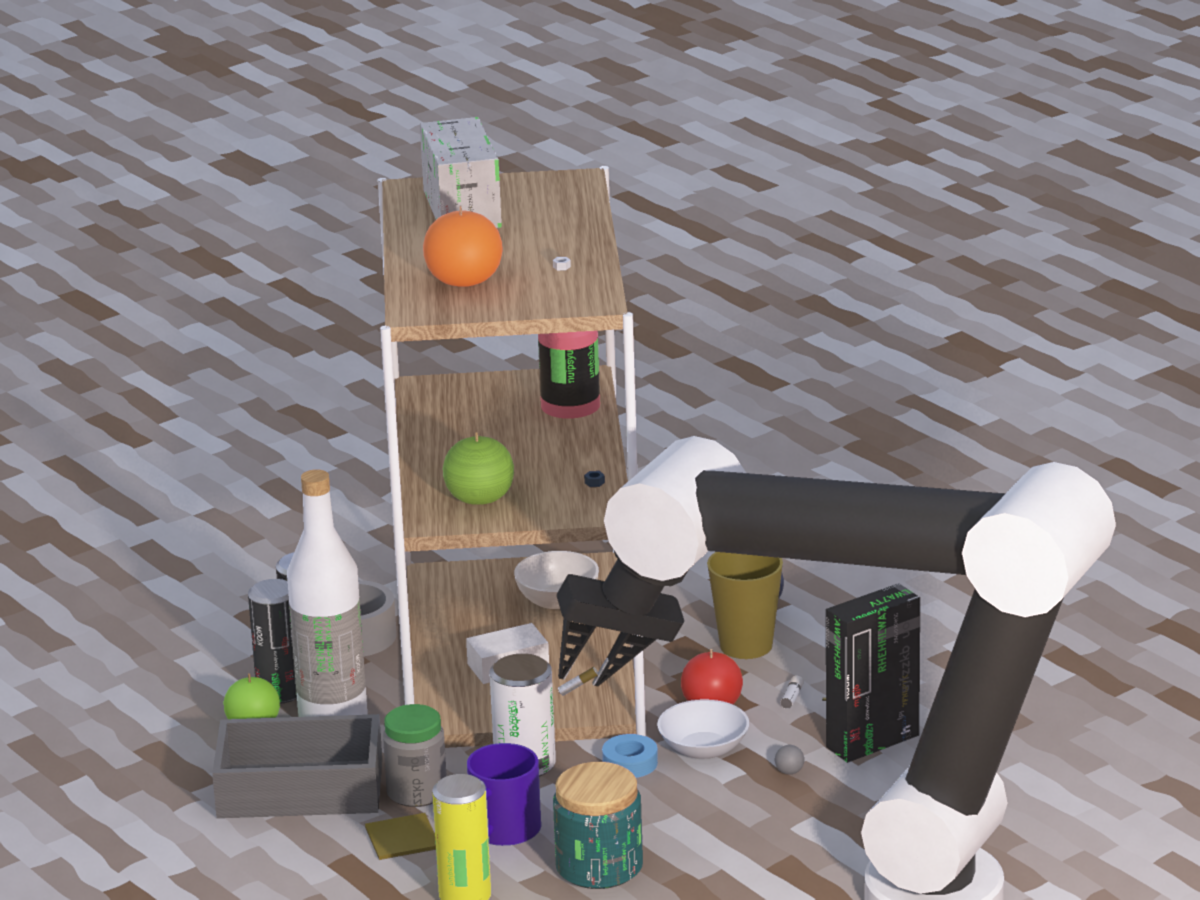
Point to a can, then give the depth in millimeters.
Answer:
(524, 705), 3904 millimeters

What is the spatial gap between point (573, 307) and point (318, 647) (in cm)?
48.9

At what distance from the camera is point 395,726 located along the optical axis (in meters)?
3.87

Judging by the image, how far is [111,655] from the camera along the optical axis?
13.826ft

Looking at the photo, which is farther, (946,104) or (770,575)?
(946,104)

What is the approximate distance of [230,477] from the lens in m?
4.60

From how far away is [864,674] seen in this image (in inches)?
154.39

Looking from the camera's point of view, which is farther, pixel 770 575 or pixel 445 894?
pixel 770 575

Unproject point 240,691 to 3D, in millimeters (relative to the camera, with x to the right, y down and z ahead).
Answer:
(-392, 263, 4030)

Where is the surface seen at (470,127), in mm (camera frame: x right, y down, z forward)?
(-142, -353, 4042)

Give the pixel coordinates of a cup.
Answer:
(745, 602)

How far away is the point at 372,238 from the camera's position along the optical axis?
5.24 metres

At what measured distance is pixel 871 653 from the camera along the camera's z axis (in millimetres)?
3916

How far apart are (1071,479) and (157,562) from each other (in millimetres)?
1353

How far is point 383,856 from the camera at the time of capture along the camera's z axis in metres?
3.82

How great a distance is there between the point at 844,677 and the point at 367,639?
590 mm

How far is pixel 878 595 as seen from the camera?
3.93 metres

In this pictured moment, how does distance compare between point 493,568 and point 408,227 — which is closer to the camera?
point 408,227

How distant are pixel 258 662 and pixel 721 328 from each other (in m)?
1.08
